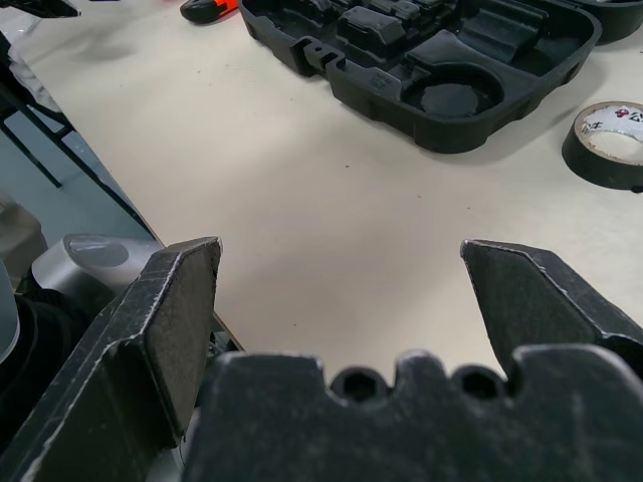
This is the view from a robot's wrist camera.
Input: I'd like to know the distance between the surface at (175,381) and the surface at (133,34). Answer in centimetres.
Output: 51.3
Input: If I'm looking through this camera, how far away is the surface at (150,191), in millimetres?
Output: 314
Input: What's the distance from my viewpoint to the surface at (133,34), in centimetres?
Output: 46.3
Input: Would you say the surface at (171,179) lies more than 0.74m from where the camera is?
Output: No
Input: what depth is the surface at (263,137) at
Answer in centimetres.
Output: 31.2
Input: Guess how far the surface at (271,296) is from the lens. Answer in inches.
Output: 8.9
